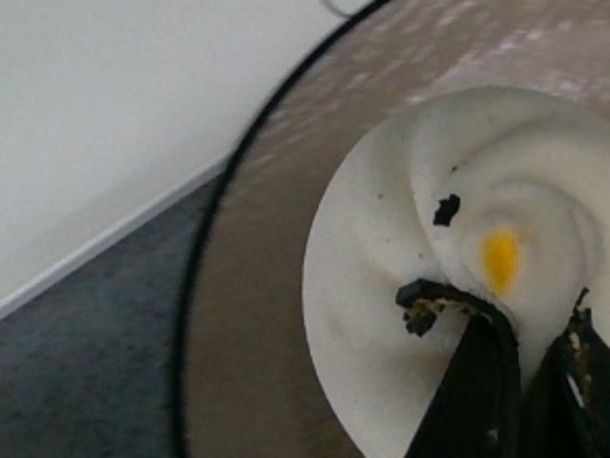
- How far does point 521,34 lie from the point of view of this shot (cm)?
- Its depth is about 21.4 cm.
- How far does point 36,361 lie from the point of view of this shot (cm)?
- Its depth is about 28.3 cm.
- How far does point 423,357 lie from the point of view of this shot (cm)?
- Its depth is about 9.6 cm.
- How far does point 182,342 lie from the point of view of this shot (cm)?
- Its depth is about 20.9 cm.
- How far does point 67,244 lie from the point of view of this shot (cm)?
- Its depth is about 29.2 cm.
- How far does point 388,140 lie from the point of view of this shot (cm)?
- Its depth is about 10.4 cm.
